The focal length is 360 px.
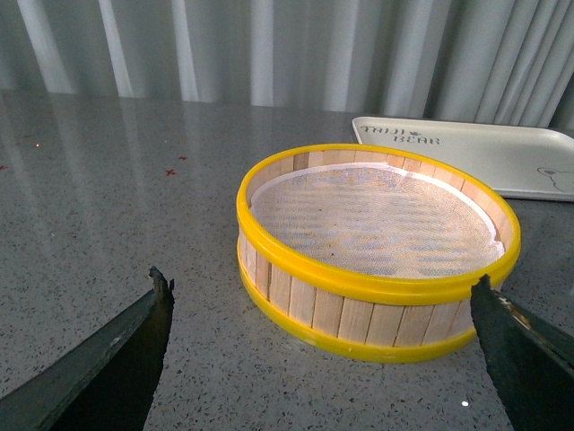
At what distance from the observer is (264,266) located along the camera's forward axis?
240mm

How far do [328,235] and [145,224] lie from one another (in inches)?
7.24

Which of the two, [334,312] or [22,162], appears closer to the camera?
[334,312]

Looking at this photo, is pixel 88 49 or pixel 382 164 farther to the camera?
pixel 88 49

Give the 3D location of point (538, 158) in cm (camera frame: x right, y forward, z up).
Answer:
(40.7, 57.2, 10.0)

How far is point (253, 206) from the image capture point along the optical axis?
0.982 feet

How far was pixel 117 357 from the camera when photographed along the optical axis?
0.234 ft

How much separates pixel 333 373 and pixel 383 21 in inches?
25.61

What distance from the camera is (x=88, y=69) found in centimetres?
74.9

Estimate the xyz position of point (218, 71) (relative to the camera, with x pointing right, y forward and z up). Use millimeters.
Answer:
(-139, 724, 303)

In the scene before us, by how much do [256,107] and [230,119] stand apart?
0.319 feet

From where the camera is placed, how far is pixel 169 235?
34.2 centimetres

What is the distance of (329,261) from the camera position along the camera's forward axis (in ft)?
0.90

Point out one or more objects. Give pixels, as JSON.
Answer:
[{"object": "fine white mesh liner", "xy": [373, 221]}]

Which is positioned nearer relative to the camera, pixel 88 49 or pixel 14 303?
pixel 14 303

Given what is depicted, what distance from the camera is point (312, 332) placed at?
235mm

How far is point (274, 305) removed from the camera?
0.820ft

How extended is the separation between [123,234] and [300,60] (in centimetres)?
52.7
